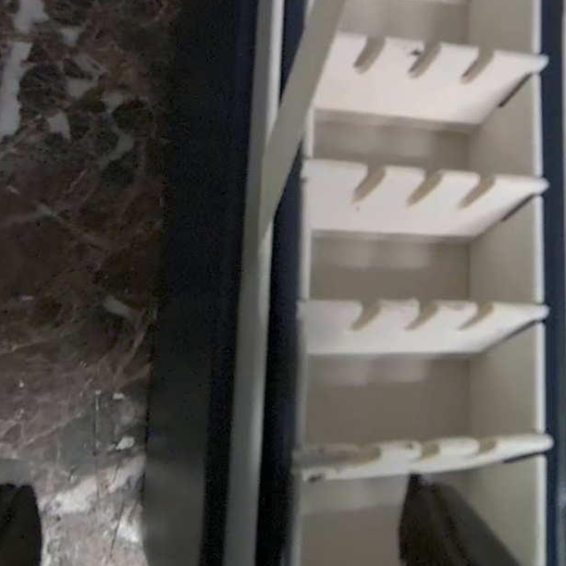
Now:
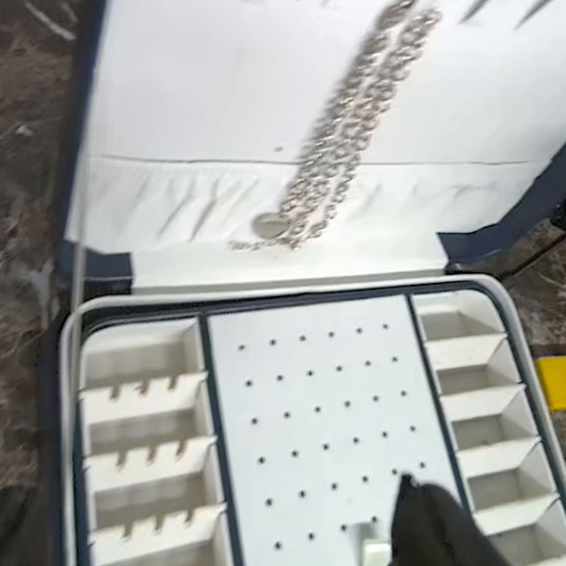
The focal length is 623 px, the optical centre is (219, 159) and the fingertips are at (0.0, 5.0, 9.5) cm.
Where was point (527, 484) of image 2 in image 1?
out of view
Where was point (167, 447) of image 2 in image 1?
[456, 179]
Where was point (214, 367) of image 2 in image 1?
[560, 53]
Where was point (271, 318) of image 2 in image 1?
out of view
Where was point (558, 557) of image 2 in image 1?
out of view
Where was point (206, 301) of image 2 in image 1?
out of view
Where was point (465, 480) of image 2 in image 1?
out of view
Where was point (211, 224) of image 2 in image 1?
out of view
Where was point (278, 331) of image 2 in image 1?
out of view
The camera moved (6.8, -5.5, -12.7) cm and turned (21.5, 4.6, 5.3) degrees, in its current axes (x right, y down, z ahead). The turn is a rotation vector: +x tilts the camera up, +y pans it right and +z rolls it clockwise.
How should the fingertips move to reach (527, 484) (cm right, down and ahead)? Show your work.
Match in image 1: out of view, so can't triangulate
Depth by eye ≈ 28.9 cm
Right of the camera ≈ 14.4 cm
Down from the camera ≈ 14.2 cm
Offset = (right, down, depth) - fingertips = (14.4, 14.2, 28.9) - (0.0, 5.0, 9.5) = (14.4, 9.2, 19.4) cm
Is that point where the fingertips would close? no
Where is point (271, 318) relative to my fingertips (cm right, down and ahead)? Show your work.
Match in image 1: out of view, so can't triangulate
Depth by eye ≈ 28.1 cm
Right of the camera ≈ 2.4 cm
Down from the camera ≈ 6.7 cm
Offset = (right, down, depth) - fingertips = (2.4, 6.7, 28.1) - (0.0, 5.0, 9.5) = (2.4, 1.7, 18.6) cm
Is that point where the fingertips would close? no
